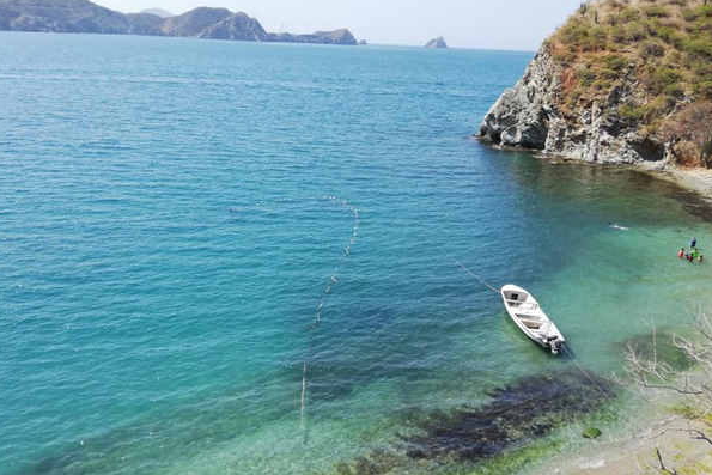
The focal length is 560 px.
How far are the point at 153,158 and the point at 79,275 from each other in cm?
3219

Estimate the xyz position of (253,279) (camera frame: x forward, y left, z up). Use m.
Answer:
(41.18, 7.47, -3.03)

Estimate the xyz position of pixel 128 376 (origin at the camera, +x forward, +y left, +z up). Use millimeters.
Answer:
(30853, 12247, -7470)

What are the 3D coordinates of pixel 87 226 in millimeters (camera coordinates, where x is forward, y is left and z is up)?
(47322, 22325, 926)

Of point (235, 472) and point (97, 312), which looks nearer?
point (235, 472)

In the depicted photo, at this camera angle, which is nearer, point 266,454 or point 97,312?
point 266,454

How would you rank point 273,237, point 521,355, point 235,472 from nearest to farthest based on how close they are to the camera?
point 235,472, point 521,355, point 273,237

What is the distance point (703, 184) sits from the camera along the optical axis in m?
65.9

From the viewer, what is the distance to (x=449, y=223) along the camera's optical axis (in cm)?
5427

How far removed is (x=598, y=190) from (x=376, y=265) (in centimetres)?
3485

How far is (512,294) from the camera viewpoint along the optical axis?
39.7m

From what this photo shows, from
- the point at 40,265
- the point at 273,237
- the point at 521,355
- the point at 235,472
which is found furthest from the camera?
the point at 273,237

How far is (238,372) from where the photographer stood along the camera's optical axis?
105ft

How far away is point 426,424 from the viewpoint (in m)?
28.3

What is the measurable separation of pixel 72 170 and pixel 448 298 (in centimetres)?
4409

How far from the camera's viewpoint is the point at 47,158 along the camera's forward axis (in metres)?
64.6

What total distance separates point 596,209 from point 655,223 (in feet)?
19.5

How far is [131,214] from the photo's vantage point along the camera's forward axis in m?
50.7

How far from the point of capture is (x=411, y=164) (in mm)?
74288

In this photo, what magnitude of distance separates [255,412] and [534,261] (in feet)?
90.2

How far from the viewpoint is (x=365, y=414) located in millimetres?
29056

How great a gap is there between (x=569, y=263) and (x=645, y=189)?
87.3 ft

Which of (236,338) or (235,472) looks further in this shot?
(236,338)
